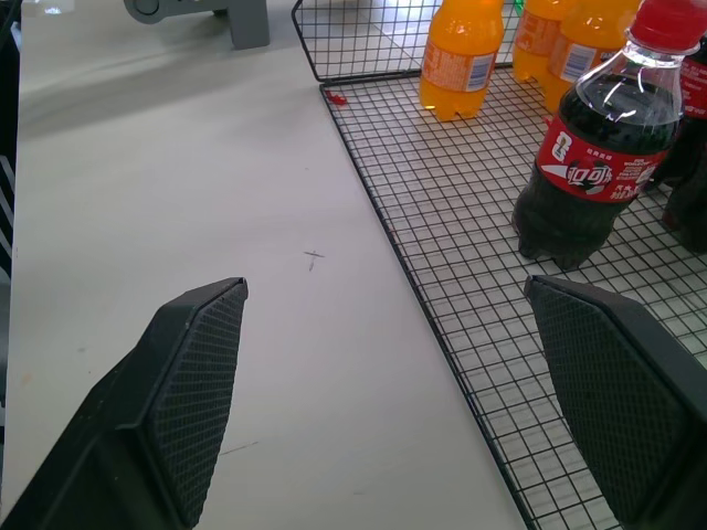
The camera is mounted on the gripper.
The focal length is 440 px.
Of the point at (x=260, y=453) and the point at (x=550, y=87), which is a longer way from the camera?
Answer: the point at (x=550, y=87)
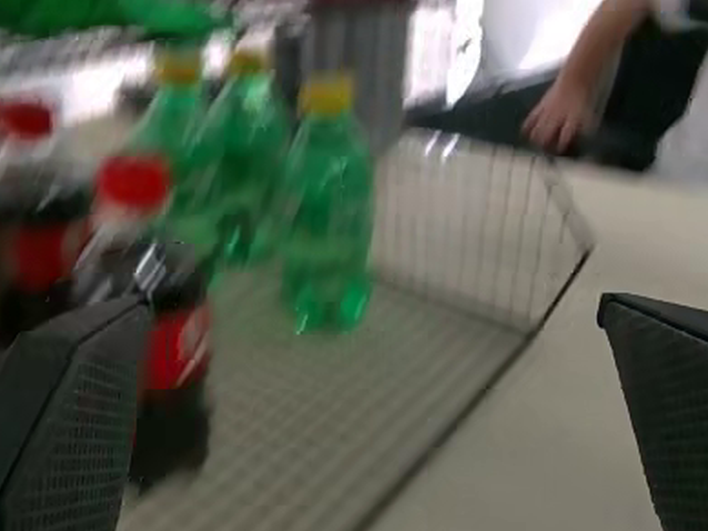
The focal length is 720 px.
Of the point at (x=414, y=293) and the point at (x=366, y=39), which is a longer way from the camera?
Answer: the point at (x=366, y=39)
